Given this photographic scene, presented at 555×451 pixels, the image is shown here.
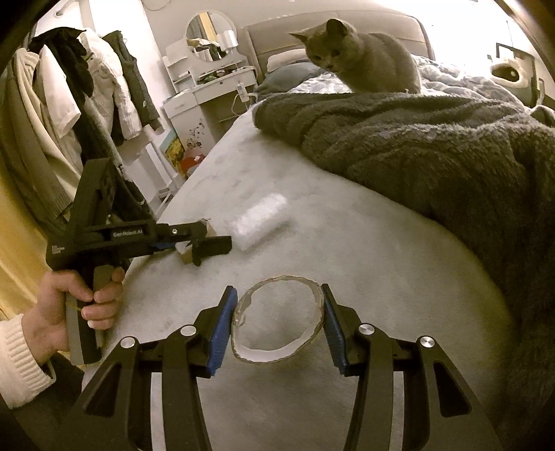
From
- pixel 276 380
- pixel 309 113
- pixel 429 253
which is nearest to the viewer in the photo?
pixel 276 380

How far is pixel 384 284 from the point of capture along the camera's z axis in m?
0.138

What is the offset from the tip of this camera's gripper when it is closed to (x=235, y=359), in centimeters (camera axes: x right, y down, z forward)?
(-3.0, 5.2, 0.0)

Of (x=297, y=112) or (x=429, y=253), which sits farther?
(x=297, y=112)

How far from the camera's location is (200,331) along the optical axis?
0.074m

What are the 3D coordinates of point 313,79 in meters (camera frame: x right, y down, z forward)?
(0.168, -0.710, 0.789)

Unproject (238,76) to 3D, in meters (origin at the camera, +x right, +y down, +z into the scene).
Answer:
(-0.278, -1.135, 1.212)

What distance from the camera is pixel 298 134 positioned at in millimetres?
310

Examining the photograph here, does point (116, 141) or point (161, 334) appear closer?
point (161, 334)

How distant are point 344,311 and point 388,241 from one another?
0.335 ft

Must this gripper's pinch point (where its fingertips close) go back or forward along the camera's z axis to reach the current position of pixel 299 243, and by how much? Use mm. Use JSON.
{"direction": "forward", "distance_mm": 65}

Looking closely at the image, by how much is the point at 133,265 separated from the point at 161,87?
5.895ft

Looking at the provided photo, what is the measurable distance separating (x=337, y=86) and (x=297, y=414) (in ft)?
3.152

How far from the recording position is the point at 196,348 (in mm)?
66

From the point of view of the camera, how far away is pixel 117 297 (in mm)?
175

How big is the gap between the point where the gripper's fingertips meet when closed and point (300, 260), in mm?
55

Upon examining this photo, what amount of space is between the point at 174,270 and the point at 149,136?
45.77 inches

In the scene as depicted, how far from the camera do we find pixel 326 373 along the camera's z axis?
0.356ft

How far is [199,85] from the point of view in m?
1.302

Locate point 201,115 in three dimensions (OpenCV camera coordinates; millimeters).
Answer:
(-592, -927, 1417)

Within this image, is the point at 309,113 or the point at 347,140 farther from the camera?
the point at 309,113

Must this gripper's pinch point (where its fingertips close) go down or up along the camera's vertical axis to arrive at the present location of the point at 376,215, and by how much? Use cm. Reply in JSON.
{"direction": "up", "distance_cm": 5.4}

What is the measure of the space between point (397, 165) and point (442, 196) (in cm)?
5.5

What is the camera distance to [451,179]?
0.382 feet

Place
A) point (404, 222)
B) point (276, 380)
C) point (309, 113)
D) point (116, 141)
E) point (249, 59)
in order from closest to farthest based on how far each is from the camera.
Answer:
point (276, 380) < point (404, 222) < point (309, 113) < point (116, 141) < point (249, 59)

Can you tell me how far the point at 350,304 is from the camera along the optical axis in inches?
5.40

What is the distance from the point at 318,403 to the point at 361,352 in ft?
0.217
